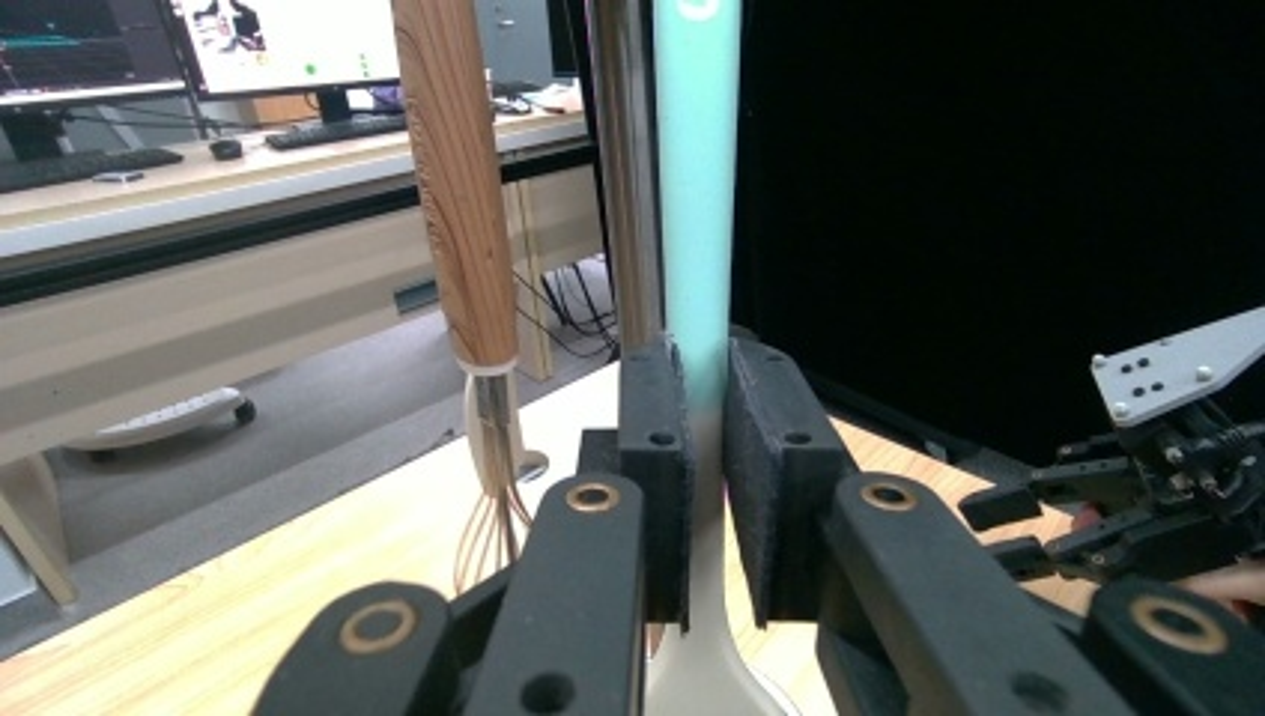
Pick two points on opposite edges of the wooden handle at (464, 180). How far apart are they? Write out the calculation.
Real size ≈ 1.8 cm
Edges: (419, 187), (496, 176)
Size in the image = √((496 − 419)² + (187 − 176)²) = 78 px
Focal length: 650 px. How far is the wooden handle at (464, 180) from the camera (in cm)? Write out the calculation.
Distance = focal length × real size ÷ size in the image = 650 × 1.8 ÷ 78 = 15.0 cm
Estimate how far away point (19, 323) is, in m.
1.111
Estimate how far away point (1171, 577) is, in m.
0.296
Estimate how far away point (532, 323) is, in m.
1.813
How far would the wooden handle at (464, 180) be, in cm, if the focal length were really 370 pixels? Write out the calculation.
Distance = focal length × real size ÷ size in the image = 370 × 1.8 ÷ 78 = 8.5 cm
